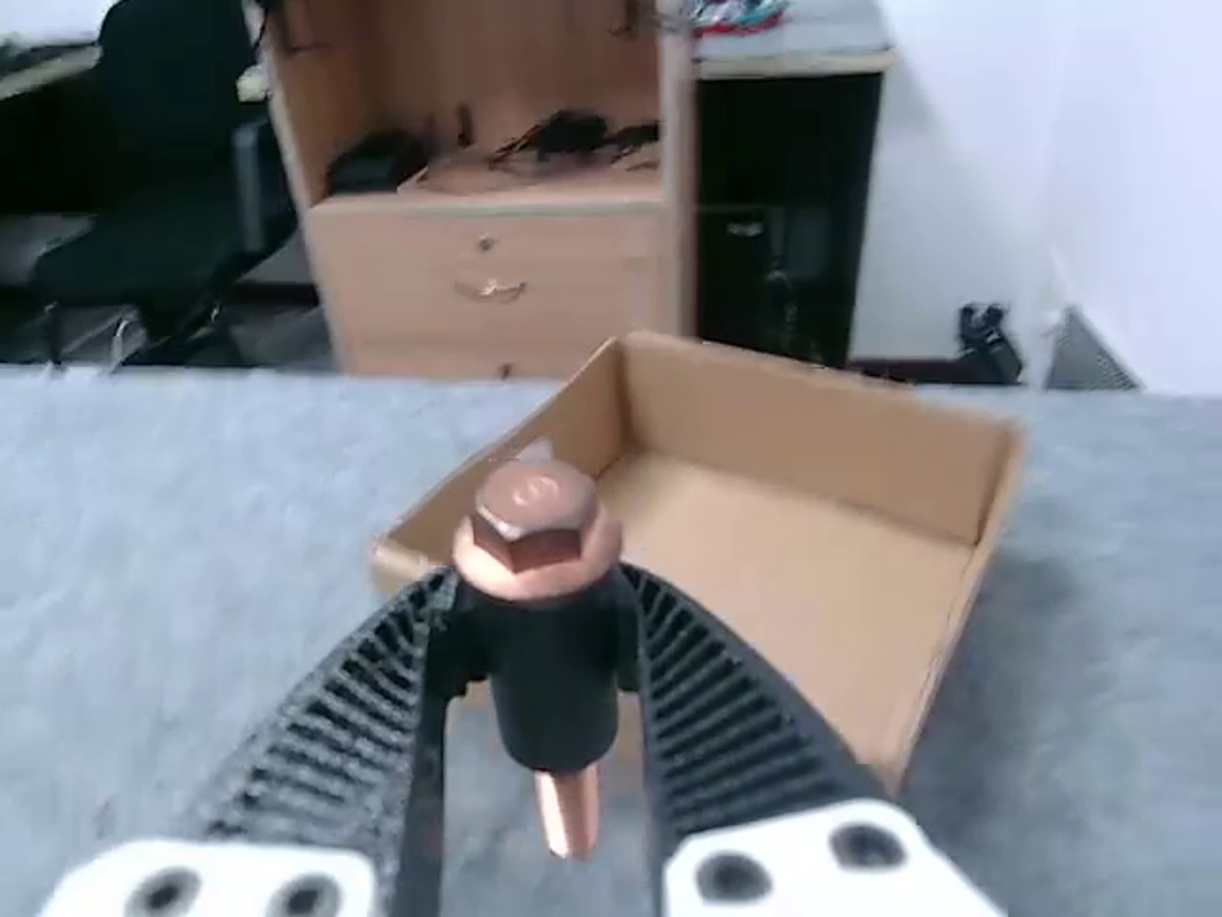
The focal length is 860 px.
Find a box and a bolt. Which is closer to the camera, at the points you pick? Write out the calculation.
Box: pixel (821, 505), depth ≈ 38.8 cm
Bolt: pixel (537, 507), depth ≈ 11.5 cm
Compare the depths: 11.5 < 38.8
Closer to the camera: bolt
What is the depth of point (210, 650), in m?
0.39
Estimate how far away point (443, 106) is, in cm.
137.5
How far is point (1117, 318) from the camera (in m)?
1.04
